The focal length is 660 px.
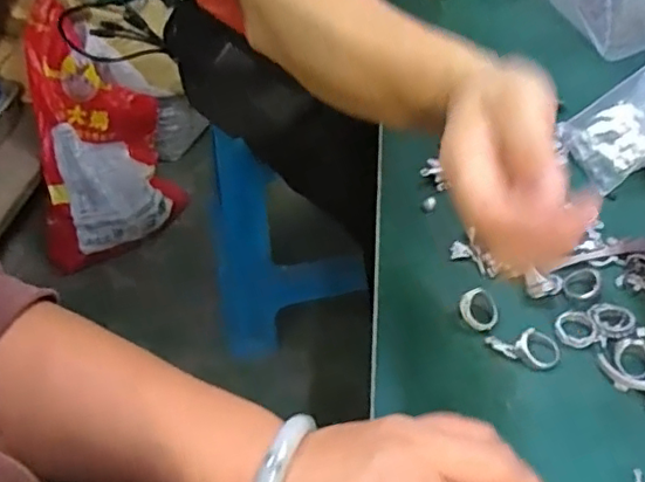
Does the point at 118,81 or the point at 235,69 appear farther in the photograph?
the point at 118,81

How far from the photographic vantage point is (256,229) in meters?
1.184

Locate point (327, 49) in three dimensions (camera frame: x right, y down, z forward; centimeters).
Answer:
(0.3, -12.2, 42.1)

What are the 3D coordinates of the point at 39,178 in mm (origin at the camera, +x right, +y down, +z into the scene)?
(-631, -140, 1474)

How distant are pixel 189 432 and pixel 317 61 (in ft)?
0.833

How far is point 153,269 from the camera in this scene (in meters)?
1.533

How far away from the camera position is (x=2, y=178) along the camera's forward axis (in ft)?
4.888

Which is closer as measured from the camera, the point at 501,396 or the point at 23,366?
the point at 23,366

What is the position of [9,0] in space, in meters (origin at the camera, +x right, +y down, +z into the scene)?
(-0.667, -0.514, 1.413)

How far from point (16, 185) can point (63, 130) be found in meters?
0.166

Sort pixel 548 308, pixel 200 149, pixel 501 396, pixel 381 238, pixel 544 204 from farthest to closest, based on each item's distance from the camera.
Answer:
pixel 200 149
pixel 381 238
pixel 548 308
pixel 501 396
pixel 544 204

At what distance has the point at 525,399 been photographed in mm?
376

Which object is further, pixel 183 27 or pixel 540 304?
pixel 183 27

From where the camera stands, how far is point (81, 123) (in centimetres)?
152.2

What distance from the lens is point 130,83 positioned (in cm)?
156.3

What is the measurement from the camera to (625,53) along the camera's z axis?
65.3cm

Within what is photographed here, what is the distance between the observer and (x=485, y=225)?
292mm

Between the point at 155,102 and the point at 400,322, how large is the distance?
1.362 m

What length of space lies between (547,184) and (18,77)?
5.018 feet

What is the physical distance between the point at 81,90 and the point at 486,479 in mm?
1461

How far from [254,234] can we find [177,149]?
2.160 ft

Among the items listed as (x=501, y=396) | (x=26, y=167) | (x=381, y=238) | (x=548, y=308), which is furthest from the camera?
(x=26, y=167)

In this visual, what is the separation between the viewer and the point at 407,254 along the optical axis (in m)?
0.466
